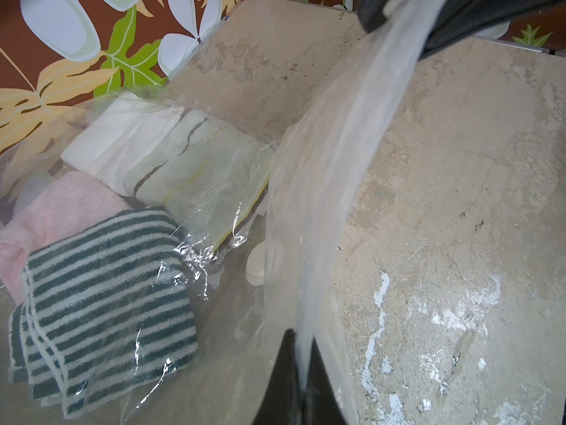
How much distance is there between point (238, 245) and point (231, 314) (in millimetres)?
82

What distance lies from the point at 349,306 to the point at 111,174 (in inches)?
15.20

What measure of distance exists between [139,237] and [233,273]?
0.388ft

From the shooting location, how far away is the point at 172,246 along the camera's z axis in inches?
12.17

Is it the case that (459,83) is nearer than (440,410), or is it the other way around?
(440,410)

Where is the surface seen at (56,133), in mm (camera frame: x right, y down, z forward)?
(-382, -126, 432)

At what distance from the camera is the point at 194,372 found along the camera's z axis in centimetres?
28.9

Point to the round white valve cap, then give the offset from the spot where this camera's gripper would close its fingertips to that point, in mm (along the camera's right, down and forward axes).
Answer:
(255, 265), offset (-43, 16, 225)

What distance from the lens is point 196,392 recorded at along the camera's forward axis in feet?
0.921

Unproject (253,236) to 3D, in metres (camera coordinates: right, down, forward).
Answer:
(-0.039, 0.031, 0.336)

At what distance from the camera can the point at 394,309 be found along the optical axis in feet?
0.878

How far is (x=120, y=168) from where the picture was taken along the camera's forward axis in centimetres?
37.8

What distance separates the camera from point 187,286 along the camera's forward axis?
328 millimetres

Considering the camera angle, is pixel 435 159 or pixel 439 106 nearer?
pixel 435 159

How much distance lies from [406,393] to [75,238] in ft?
1.320

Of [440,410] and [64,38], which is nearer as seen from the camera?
[440,410]

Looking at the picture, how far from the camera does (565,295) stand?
23.7 centimetres

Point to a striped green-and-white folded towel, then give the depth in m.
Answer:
[102,295], 0.285 m

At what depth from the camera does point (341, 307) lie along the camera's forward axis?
280 millimetres
